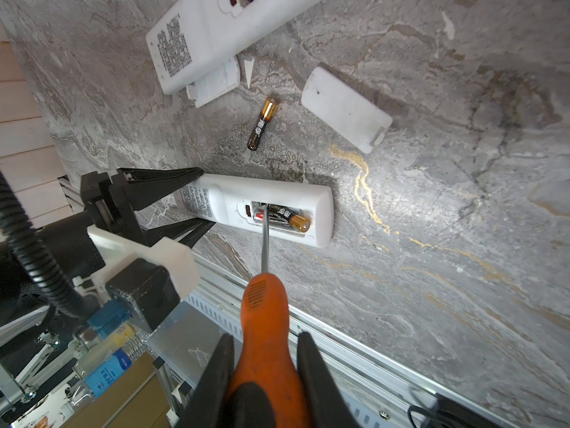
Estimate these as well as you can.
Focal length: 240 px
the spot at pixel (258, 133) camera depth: 7.6 in
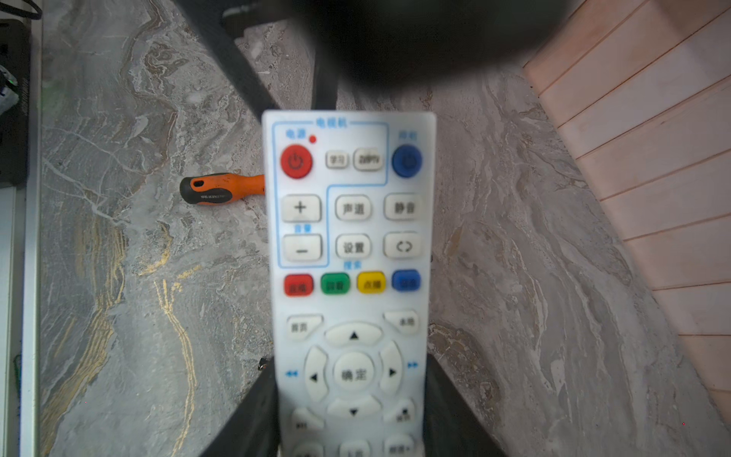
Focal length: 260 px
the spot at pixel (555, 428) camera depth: 11.1 in
